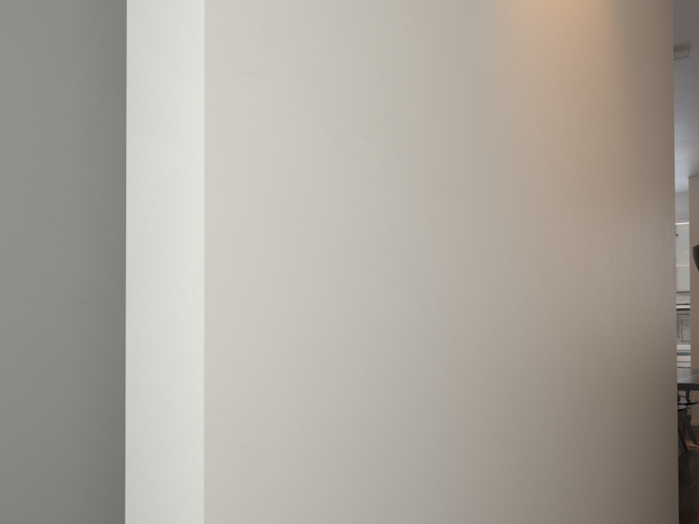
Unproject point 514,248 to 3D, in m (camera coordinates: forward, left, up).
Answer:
(1.61, -0.37, 0.03)

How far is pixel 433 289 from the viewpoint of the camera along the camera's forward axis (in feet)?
4.14

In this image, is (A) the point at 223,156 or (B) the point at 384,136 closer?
(A) the point at 223,156

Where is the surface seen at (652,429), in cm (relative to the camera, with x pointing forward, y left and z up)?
(282, -122, -67)

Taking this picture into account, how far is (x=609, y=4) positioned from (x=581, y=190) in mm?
775

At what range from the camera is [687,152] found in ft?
23.1

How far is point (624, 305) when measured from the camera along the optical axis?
2.48 m

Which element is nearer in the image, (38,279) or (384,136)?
(384,136)

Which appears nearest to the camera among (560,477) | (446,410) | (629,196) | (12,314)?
(446,410)

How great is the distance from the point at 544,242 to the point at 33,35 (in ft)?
4.45

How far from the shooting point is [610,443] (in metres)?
2.26

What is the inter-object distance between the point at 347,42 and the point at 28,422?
1.20 metres

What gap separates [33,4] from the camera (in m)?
1.77

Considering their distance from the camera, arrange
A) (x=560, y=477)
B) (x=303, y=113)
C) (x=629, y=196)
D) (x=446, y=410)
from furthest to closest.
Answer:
(x=629, y=196) → (x=560, y=477) → (x=446, y=410) → (x=303, y=113)

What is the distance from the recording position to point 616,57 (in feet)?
8.23

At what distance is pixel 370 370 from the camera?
1072mm

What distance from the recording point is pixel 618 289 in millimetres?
2422

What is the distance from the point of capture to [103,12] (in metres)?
1.95

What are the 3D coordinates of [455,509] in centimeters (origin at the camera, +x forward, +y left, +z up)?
(129, -20, -46)

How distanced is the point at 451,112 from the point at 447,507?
74 centimetres

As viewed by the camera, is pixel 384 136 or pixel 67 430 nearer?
pixel 384 136

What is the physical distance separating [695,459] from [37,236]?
5.50 meters

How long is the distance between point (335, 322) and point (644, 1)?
100 inches
